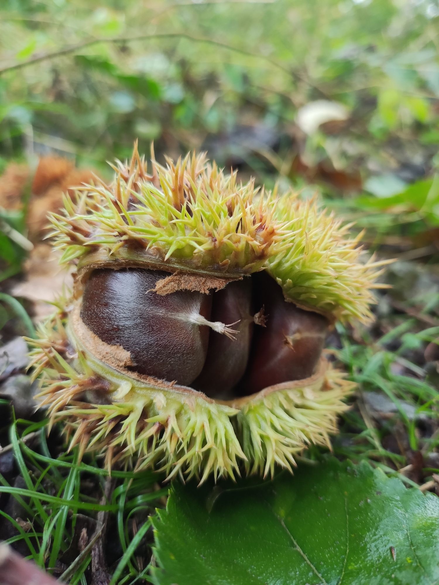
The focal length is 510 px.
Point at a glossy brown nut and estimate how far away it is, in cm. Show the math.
Pixel: (148, 321)
Edges: (87, 280), (205, 359)
Apparent size = sqrt((205 - 87)**2 + (359 - 280)**2) = 142 px
Actual size ~ 2.9 cm
Distance from the camera = focal length * actual size / apparent size = 510 * 2.9 / 142 = 10.4 cm
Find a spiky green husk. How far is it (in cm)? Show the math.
Pixel: (217, 232)
Edges: (65, 197), (378, 270)
Apparent size = sqrt((378 - 65)**2 + (270 - 197)**2) = 321 px
Actual size ~ 6.7 cm
Distance from the camera = focal length * actual size / apparent size = 510 * 6.7 / 321 = 10.6 cm
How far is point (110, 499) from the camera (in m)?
0.109
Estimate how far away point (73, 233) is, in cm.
10.4
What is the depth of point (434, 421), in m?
0.133
